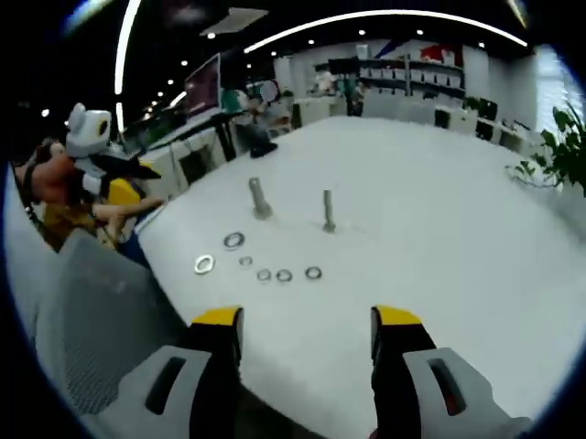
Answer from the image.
[request] Find out if pixel (231, 222) is farther than 25 inches from the camera
[reply] no
[request] How far is pixel (203, 249) from me, looking through this camera?
[reply] about 10.1 inches
[request] Pixel (247, 190) from pixel (263, 226), distance?
[reply] about 4.5 inches
[request] How far does the camera sit from pixel (247, 190)?
[reply] about 14.0 inches
[request] Check which of pixel (154, 232) and pixel (159, 278) is farther from the camera.
[reply] pixel (154, 232)
[request] pixel (423, 242) vs pixel (263, 226), which is further away
[reply] pixel (263, 226)
[request] how far away is pixel (203, 249) from pixel (159, 278)
[reply] about 3.4 inches
